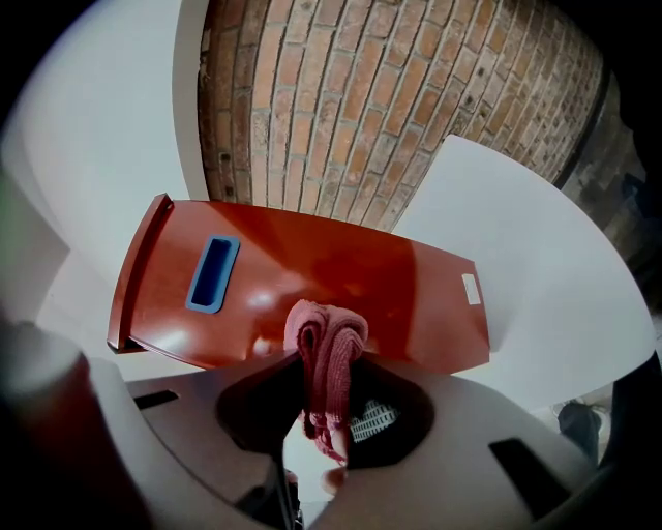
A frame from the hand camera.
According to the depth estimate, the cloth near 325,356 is 86 mm from the camera.
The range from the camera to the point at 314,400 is 81 mm.
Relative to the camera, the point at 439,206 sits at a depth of 354 mm.
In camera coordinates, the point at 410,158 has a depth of 378 mm.
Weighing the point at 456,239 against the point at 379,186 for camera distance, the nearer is the point at 456,239.
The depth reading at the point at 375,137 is 343 mm.
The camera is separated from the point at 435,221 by 365 mm.
